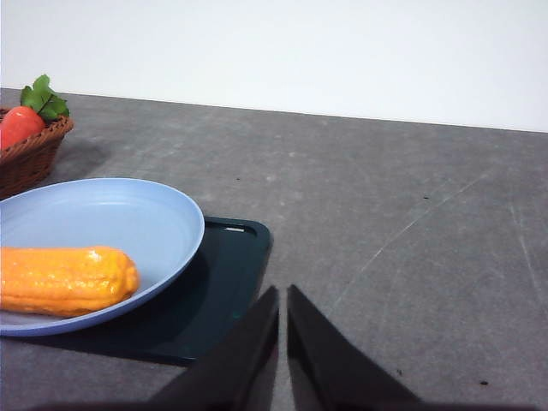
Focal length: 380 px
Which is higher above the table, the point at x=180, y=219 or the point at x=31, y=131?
The point at x=31, y=131.
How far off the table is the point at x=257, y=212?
0.000m.
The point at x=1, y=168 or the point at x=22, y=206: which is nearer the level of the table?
The point at x=22, y=206.
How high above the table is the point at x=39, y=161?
0.031m.
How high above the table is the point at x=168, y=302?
0.000m.
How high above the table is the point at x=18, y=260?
0.050m.
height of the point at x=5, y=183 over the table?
0.028m.
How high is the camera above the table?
0.220m.
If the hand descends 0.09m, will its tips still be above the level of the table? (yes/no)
Yes.
